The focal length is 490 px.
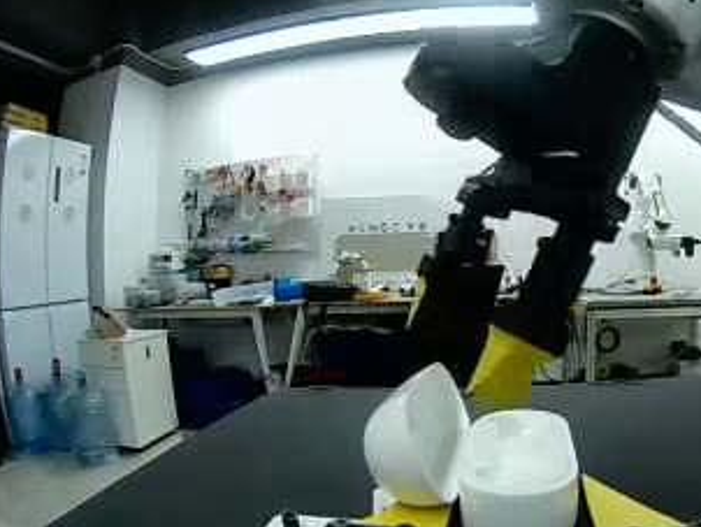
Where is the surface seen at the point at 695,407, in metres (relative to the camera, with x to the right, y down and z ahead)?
(0.374, 0.163, 0.428)

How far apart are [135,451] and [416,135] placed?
102.25 inches

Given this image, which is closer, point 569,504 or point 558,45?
point 569,504

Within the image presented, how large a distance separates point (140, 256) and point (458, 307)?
3.81m

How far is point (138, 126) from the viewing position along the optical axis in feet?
11.92

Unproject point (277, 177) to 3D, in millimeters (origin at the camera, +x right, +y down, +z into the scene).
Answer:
(-543, -598, 3452)

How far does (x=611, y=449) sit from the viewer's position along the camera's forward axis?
1.204ft

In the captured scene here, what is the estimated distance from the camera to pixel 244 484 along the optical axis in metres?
0.38

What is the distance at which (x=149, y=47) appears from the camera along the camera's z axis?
11.053 ft

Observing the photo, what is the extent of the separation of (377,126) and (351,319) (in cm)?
134.6

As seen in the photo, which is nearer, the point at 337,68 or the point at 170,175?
the point at 337,68

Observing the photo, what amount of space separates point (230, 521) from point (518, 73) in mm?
334

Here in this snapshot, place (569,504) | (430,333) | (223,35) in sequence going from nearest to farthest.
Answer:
(569,504)
(430,333)
(223,35)

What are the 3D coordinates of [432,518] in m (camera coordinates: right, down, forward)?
(0.016, 0.059, 0.103)

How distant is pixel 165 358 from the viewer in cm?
281.0

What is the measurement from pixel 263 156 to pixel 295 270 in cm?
88.1

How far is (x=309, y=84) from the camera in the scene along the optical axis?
11.419 ft

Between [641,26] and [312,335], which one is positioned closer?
[641,26]

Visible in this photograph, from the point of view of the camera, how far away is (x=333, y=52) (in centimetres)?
345.3

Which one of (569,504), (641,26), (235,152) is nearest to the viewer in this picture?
(569,504)

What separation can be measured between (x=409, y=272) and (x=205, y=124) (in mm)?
2089

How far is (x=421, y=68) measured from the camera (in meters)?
0.20

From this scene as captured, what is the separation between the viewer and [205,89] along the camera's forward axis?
149.69 inches
